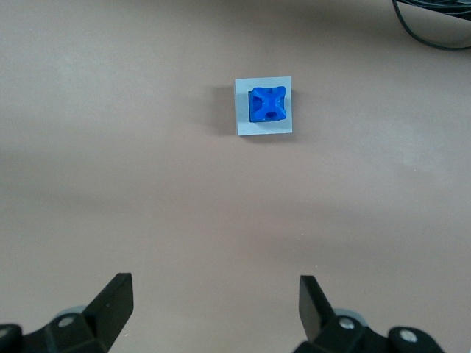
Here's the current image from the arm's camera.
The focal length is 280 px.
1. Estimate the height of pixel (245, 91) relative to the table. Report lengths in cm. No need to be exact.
8 cm
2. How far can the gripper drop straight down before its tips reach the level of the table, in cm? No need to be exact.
40 cm
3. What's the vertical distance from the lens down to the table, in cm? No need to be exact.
55 cm
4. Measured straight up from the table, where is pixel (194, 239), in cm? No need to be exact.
0 cm
